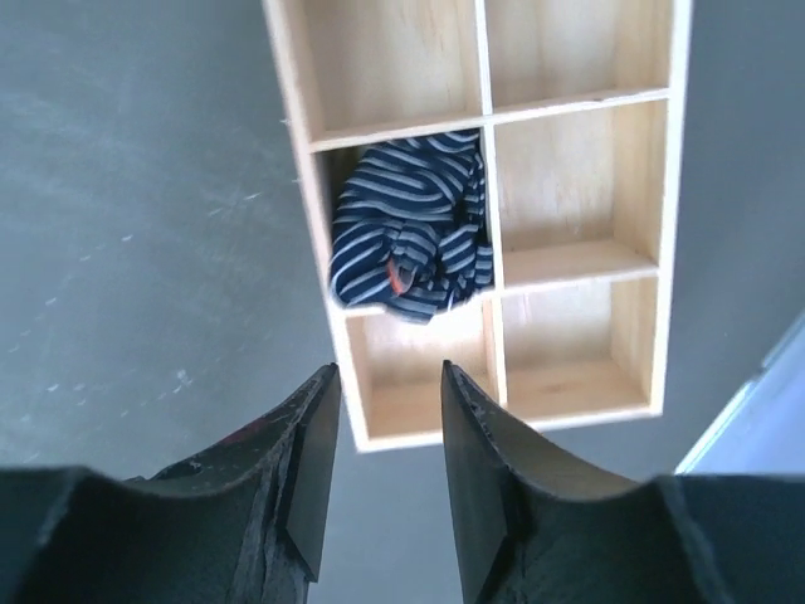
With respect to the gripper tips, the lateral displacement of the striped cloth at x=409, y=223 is 7 mm to the right.
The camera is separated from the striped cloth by 210 mm.
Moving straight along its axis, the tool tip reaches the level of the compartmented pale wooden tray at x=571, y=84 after 155 mm.
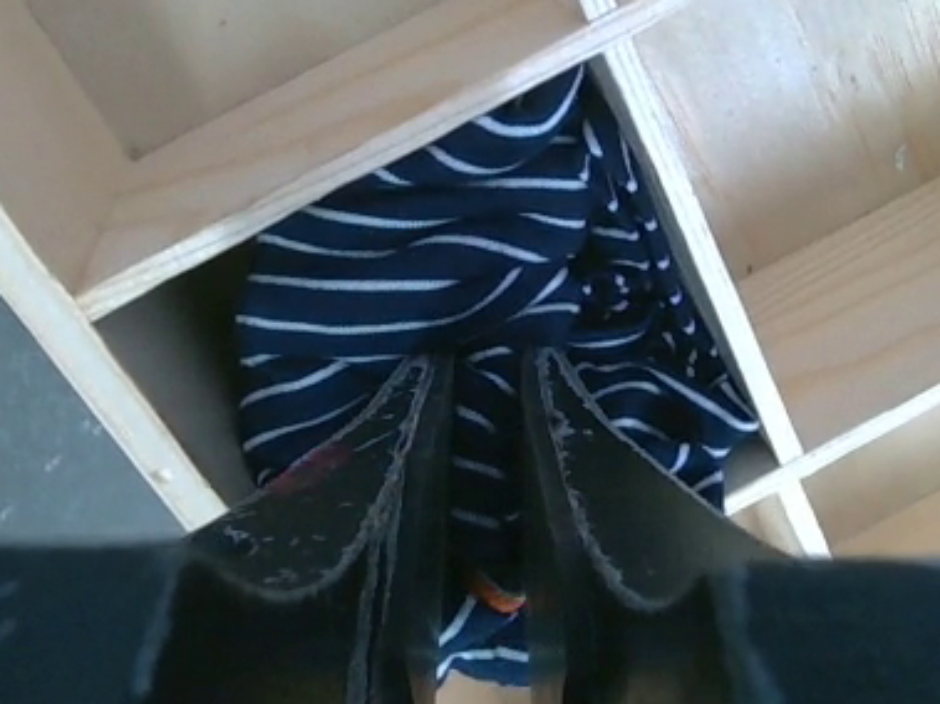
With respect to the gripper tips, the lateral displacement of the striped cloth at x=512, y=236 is 4 mm to the right.
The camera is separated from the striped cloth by 131 mm.
